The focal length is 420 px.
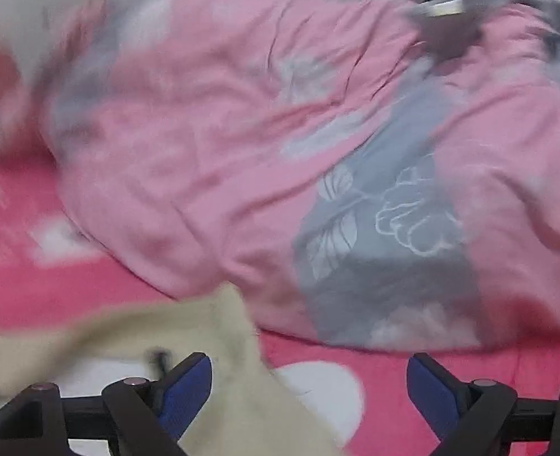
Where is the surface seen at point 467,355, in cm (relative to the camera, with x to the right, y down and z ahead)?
(12.5, 8.4, 25.3)

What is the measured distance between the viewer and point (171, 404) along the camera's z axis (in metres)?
0.097

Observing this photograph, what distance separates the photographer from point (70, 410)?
7.7 centimetres

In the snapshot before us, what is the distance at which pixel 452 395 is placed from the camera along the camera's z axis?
3.63 inches

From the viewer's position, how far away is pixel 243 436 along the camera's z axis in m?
0.186

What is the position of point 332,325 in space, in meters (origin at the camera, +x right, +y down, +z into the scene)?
(0.033, 0.061, 0.259)

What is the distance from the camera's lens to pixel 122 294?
290 mm

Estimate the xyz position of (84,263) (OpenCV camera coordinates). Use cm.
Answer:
(-15.9, 2.6, 31.5)

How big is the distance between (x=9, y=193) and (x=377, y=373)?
1.407 feet

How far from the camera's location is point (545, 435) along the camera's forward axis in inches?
2.78

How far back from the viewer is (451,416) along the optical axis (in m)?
0.090

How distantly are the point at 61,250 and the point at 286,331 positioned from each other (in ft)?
0.680

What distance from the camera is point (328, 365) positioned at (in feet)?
0.793

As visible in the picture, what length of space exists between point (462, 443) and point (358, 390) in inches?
6.82

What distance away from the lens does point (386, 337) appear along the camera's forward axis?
255 millimetres
